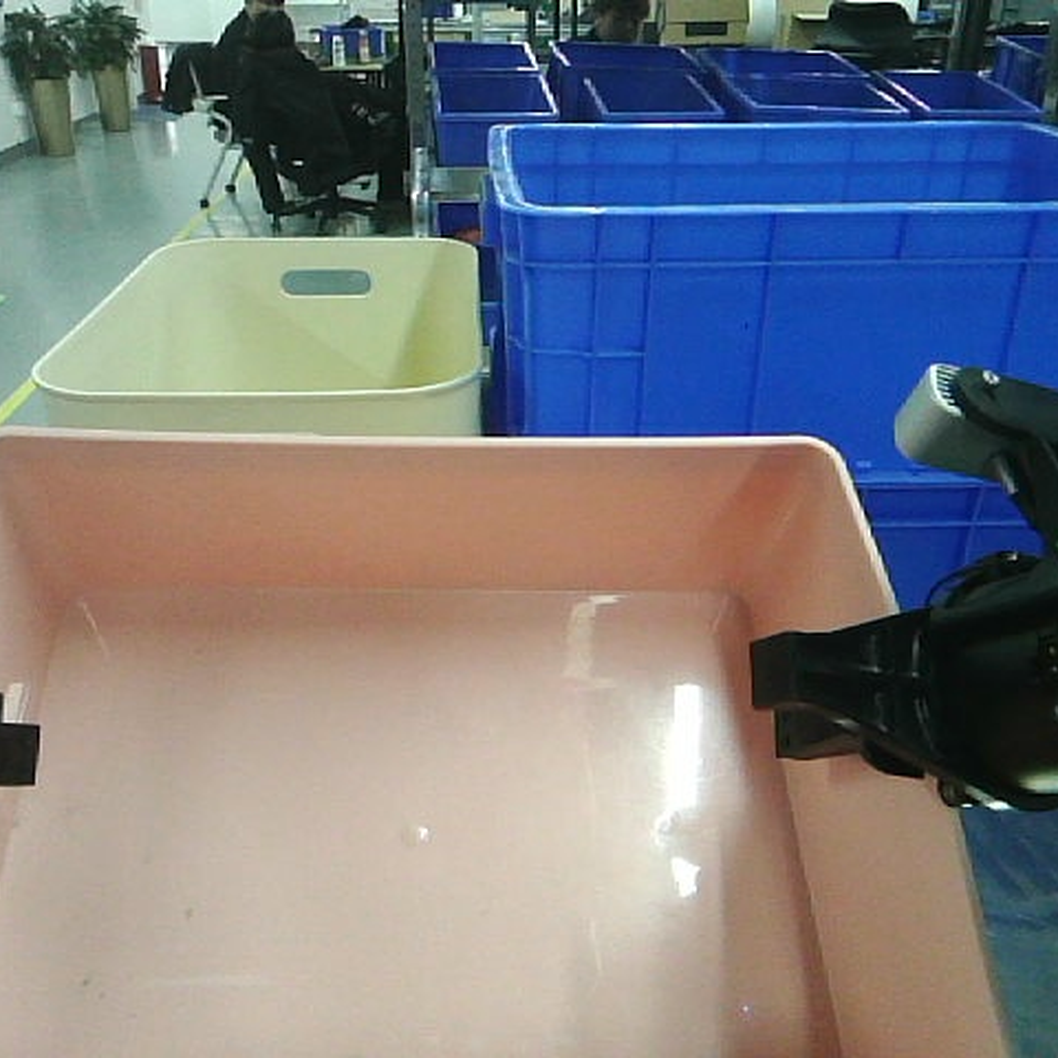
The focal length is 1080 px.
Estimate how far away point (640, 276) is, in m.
0.582
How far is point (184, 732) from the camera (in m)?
0.434
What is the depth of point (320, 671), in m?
0.453
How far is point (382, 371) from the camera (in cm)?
93.8
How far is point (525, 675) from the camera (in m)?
0.459
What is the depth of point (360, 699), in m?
0.447
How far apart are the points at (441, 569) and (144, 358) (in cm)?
43.3
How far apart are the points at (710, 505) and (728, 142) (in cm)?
50.7
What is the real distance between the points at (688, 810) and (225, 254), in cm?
65.4
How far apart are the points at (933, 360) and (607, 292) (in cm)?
19.2
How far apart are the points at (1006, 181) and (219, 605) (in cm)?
71.1
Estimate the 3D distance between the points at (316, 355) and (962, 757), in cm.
71.8
